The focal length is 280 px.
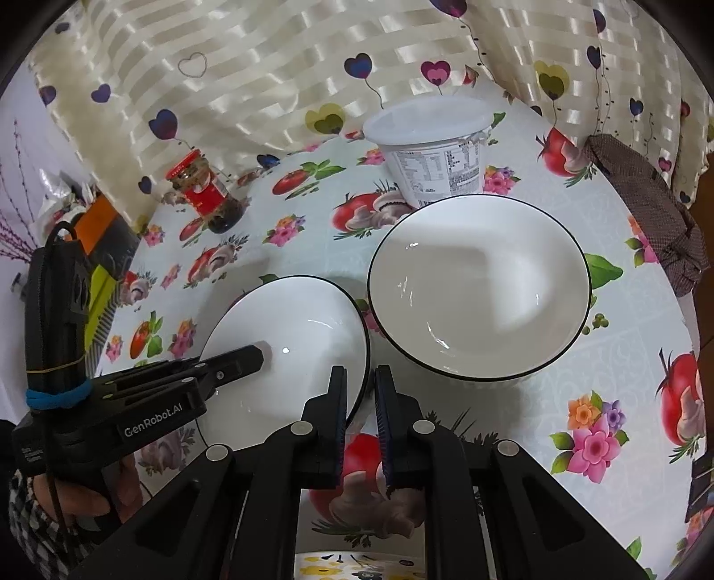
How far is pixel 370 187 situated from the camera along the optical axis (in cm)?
30.7

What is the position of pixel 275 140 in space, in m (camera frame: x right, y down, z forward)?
(-0.150, -0.300, 0.427)

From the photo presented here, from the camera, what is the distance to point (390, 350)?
18.6 cm

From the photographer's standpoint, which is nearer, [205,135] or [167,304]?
[167,304]

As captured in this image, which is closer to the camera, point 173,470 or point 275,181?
point 173,470

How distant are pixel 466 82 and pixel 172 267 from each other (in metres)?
0.599

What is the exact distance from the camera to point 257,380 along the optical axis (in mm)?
171

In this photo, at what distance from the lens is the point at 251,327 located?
0.173 metres

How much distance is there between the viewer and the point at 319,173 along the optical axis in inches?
14.86

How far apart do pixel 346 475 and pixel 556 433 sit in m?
0.131

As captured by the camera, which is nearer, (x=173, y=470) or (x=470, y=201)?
(x=470, y=201)

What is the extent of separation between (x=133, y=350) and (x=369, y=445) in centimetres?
40.2

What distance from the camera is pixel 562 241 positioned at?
0.116 metres

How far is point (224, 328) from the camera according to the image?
0.174 meters

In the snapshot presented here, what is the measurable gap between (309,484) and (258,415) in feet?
0.352

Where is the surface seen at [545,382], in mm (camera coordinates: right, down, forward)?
(115, 48, 134)

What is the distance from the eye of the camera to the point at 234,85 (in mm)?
311

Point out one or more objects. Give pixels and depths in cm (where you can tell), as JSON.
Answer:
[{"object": "red-lidded glass jar", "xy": [203, 192]}, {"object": "larger white black-rimmed bowl", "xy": [479, 290], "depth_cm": 17.7}, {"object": "white plastic tub", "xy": [430, 150], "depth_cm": 17.9}]
